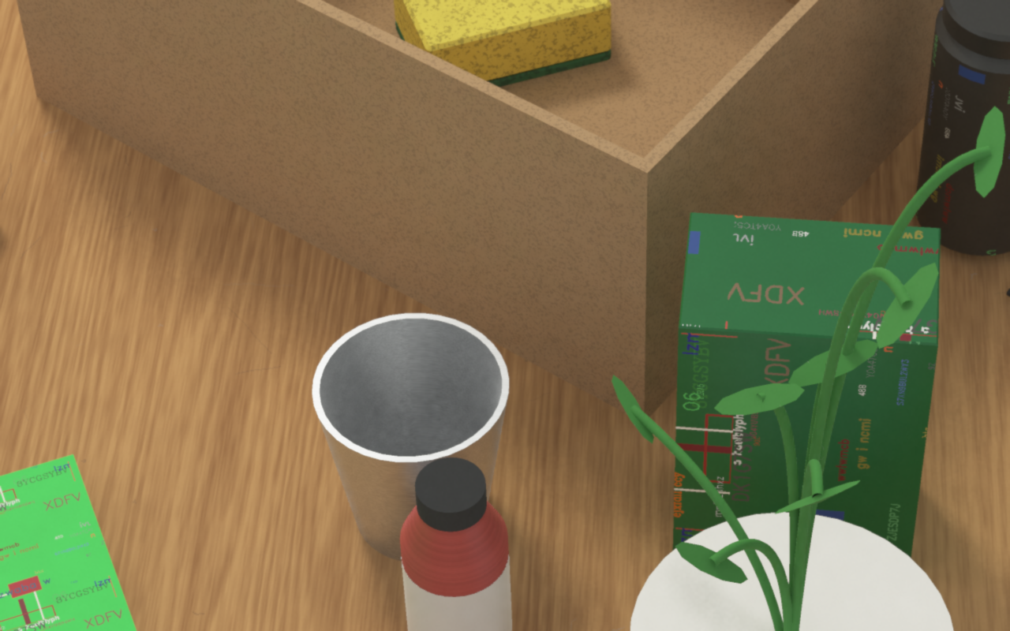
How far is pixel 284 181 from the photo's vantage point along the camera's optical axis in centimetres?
143.0

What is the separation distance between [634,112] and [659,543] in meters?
0.287

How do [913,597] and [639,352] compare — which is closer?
[913,597]

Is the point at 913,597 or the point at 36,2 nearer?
the point at 913,597

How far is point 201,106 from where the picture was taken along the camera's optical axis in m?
1.435

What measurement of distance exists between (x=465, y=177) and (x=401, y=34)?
238 mm

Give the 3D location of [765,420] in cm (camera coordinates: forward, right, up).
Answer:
(121.7, 11.2, -4.5)

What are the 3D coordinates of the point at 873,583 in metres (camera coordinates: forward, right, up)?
(1.152, 0.150, -0.109)

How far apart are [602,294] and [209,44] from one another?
0.785 ft

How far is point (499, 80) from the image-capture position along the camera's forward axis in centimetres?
151.9

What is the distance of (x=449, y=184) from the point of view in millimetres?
1341

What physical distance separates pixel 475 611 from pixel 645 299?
0.174 meters

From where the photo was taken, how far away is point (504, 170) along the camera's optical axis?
130.6 centimetres

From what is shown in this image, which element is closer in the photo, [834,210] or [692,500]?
[692,500]

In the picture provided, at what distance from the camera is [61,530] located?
130.6cm

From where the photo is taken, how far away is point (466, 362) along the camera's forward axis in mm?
1300

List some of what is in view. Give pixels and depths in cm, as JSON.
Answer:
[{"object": "box", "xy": [769, 330], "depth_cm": 117.6}, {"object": "bottle", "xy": [455, 553], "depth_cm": 119.8}]

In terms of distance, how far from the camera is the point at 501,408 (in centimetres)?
125.7
